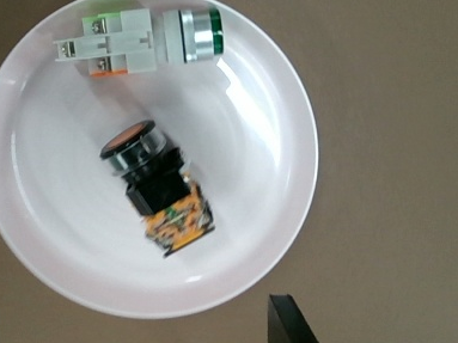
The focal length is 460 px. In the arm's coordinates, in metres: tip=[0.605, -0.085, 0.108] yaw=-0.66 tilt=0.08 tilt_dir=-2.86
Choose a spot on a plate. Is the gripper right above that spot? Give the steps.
Plate: at (237, 112)
Spot straight below the gripper: (147, 220)
Gap right in the picture: about 0.050 m
Gap up in the picture: about 0.054 m
Picture right, in the arm's axes = (cos(yaw), sin(yaw)) = (cos(-0.66), sin(-0.66)) = (0.790, -0.613)
Picture up, in the arm's axes = (-sin(yaw), cos(yaw)) = (0.613, 0.790)
Move = gap right * picture right + gap up * picture up = 0.050 * (0.790, -0.613) + 0.054 * (0.613, 0.790) = (0.073, 0.012) m
Goal = tip + move = (0.605, -0.085) + (0.073, 0.012) = (0.678, -0.073) m
Distance to move = sqrt(0.073^2 + 0.012^2) = 0.074 m
Lined up (within 0.02 m)? 0.074 >= 0.02, so no
